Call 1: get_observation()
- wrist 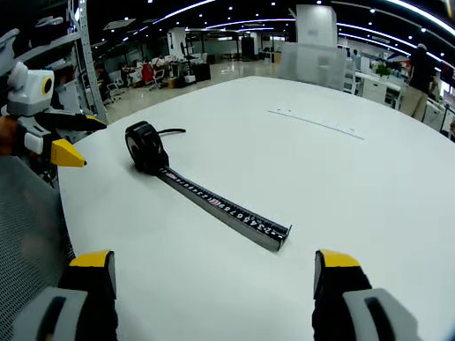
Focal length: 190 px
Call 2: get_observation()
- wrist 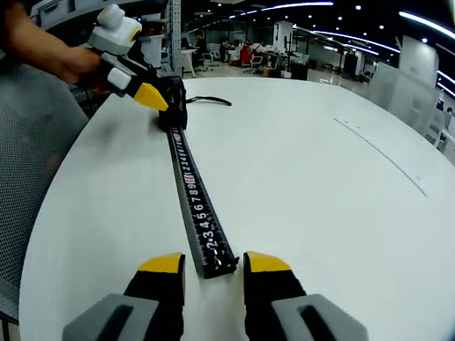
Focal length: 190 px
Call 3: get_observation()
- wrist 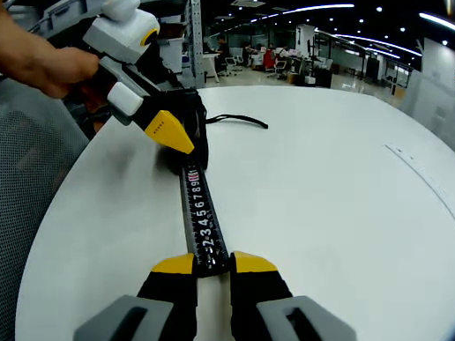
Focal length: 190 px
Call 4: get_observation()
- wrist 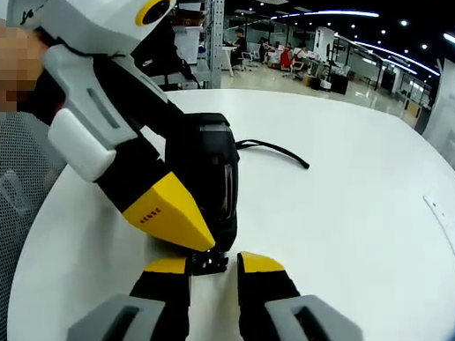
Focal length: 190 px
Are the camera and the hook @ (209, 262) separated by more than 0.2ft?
Yes.

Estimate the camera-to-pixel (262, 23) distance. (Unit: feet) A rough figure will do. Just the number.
15

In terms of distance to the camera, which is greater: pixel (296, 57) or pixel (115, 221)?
pixel (296, 57)

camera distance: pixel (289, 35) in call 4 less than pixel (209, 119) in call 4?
No.

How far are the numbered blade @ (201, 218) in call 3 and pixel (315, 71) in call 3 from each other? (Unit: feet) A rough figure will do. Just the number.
16

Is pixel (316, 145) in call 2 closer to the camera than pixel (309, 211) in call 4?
No.

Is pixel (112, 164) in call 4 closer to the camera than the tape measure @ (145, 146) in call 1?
Yes.

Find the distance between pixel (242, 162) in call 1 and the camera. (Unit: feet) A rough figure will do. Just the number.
1

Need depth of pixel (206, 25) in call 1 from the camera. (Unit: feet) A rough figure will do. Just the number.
16

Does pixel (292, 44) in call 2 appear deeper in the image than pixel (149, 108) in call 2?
Yes.

